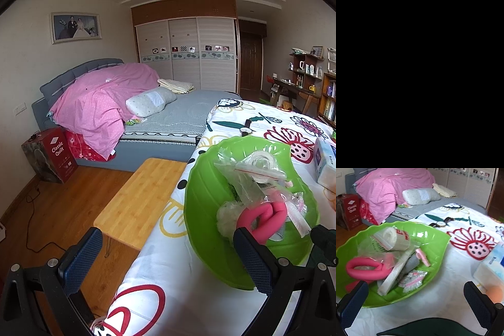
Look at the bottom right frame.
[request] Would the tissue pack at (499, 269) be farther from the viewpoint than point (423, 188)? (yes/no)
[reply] No.
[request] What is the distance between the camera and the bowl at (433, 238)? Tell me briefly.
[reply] 24.5 centimetres, roughly.
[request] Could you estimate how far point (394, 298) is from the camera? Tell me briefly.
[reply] About 15.6 centimetres from the camera.
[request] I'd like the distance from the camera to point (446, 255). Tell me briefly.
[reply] Roughly 25.5 centimetres from the viewpoint.
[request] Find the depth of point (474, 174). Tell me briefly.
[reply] Maybe 252.4 centimetres.
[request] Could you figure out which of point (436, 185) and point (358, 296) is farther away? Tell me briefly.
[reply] Point (436, 185) sits farther back.
